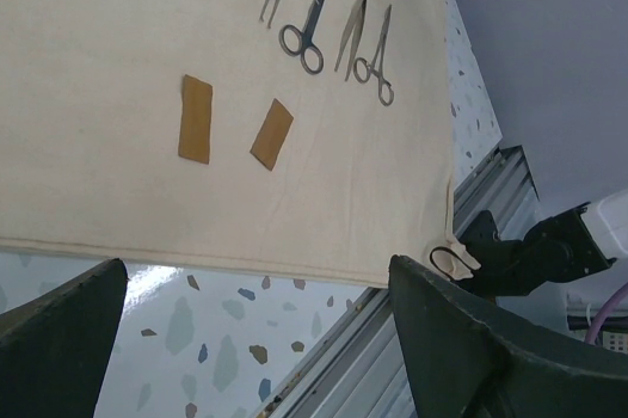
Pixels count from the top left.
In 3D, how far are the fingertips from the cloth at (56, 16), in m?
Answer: 0.212
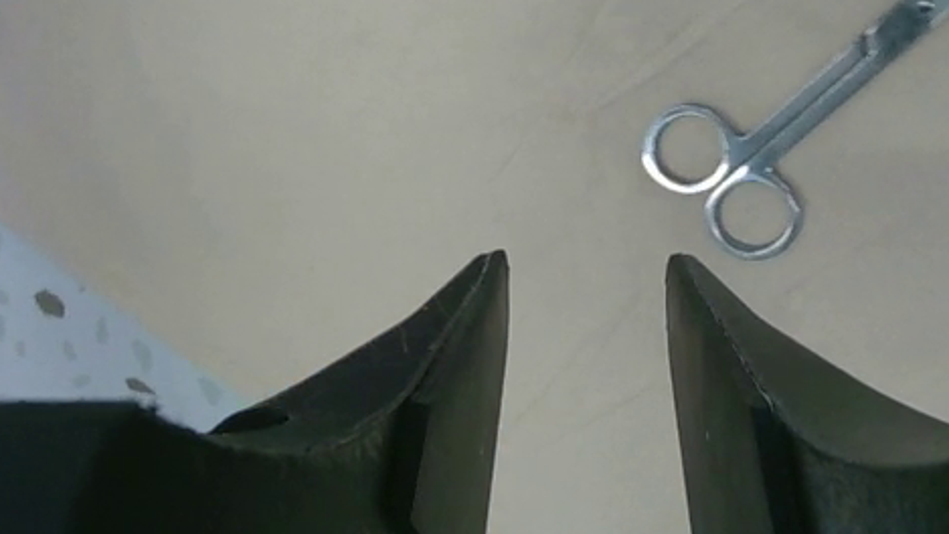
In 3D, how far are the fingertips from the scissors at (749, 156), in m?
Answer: 0.098
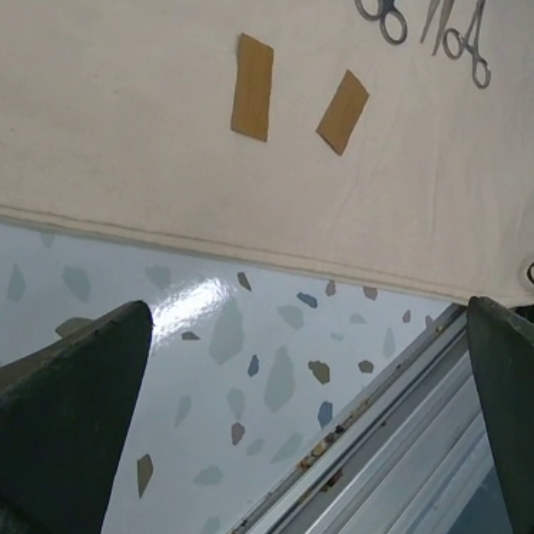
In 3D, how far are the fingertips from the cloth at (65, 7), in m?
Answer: 0.200
